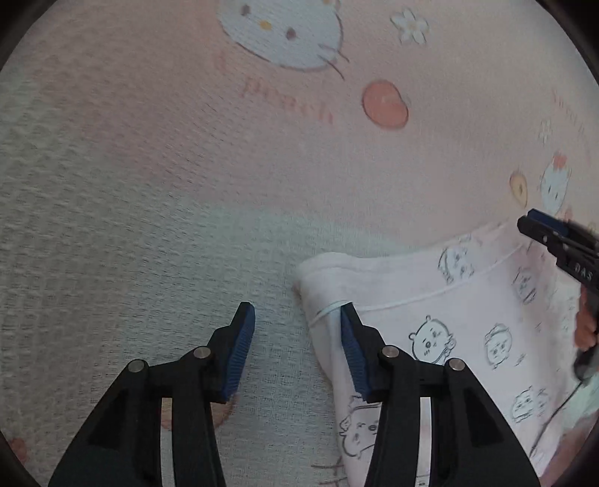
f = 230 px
Please report the distance between the lens and the spot at (297, 416). Answer in cm. Round it. Leave out the unit.
Answer:
11
i need the depth for the spot at (103, 271)
Answer in cm. Round it. Leave out the unit.
Answer:
10
quick q: the spot at (258, 114) under 9cm from the cam? Answer yes or no.
Answer:
No
In this picture, how far from the camera is the spot at (428, 147) in cm? Round it. Leave out the unit.
Answer:
20
How much distance lies between the spot at (428, 147) and the spot at (121, 314), point to point in cm? Round it. Leave out the unit.
Answer:
30
Checking: how far is the spot at (210, 351) from my camera right now in cm? Round it. Leave out the unit.
Answer:
7
what is distance of the spot at (361, 431) to the camera
Answer in cm. Round it. Leave out the unit.
Answer:
8
how far the spot at (297, 416) from the spot at (361, 431)
Answer in cm. Round it. Leave out the unit.
Answer:
4
